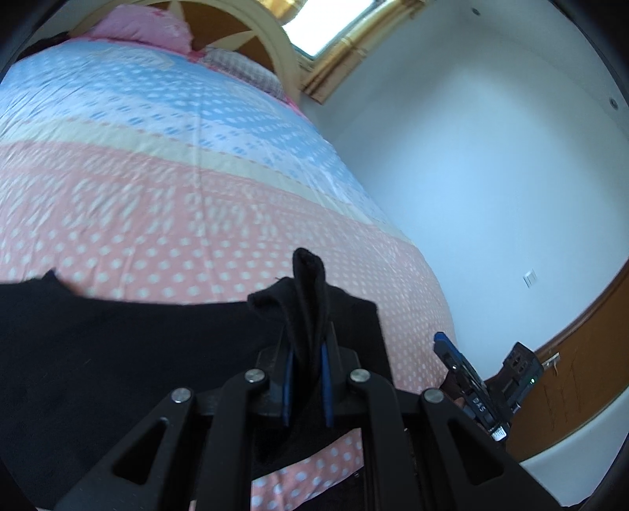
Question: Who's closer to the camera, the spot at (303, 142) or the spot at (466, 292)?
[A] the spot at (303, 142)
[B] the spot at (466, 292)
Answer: [A]

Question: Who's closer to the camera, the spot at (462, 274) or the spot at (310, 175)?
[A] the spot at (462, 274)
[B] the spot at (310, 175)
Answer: [B]

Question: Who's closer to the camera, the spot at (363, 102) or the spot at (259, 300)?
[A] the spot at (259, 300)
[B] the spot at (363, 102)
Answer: [A]

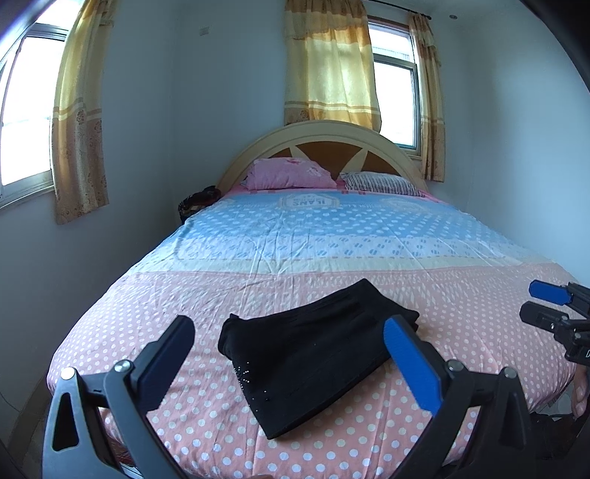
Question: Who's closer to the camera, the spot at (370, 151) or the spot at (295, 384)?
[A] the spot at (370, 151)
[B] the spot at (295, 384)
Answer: [B]

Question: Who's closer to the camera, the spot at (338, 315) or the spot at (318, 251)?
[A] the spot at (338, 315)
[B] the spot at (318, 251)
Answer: [A]

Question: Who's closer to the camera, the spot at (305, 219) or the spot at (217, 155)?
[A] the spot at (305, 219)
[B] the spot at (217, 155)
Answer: [A]

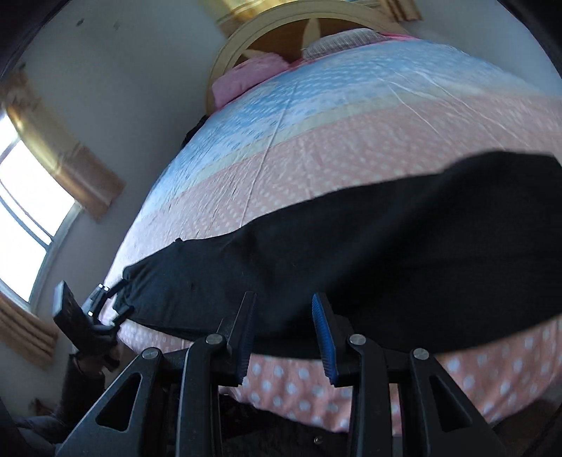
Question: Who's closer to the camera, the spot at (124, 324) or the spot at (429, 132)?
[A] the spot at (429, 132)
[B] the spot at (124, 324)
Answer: [A]

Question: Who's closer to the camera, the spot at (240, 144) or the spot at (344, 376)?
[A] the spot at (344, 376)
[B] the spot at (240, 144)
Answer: [A]

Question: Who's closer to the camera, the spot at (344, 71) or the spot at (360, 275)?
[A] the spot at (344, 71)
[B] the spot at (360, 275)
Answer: [B]

